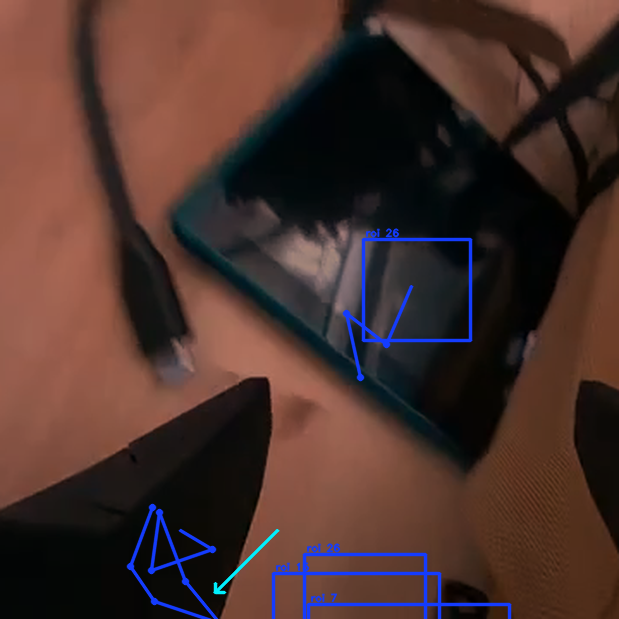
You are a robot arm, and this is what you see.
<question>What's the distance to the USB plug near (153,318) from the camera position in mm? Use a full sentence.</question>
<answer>The camera is separated from the USB plug near (153,318) by 134 millimeters.</answer>
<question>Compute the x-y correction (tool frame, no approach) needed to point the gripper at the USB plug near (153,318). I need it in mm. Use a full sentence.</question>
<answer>The sideways and vertical offset from the gripper's axis to the USB plug near (153,318) is 64 millimeters left and 6 millimeters up.</answer>
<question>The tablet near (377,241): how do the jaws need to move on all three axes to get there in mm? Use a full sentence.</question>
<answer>Getting the fingertips onto the tablet near (377,241) requires moving 10 millimeters left, 14 millimeters up and 76 millimeters forward.</answer>
